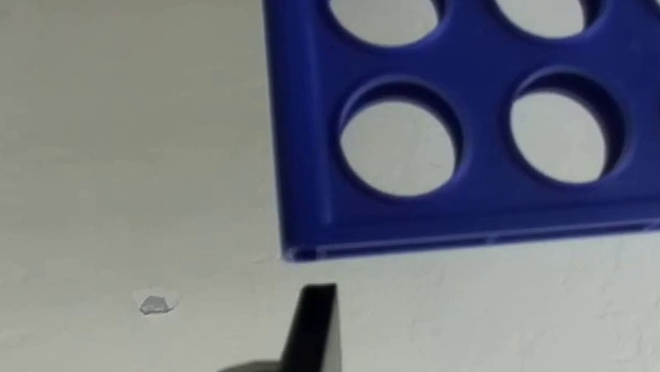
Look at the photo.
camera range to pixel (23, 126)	38.6 centimetres.
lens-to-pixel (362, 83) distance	15.6 centimetres.
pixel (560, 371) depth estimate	37.2 centimetres.
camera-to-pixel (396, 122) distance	39.6 centimetres.
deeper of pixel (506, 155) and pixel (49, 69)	Pixel (49, 69).
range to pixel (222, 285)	37.4 centimetres.
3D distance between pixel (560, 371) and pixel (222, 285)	17.0 centimetres.
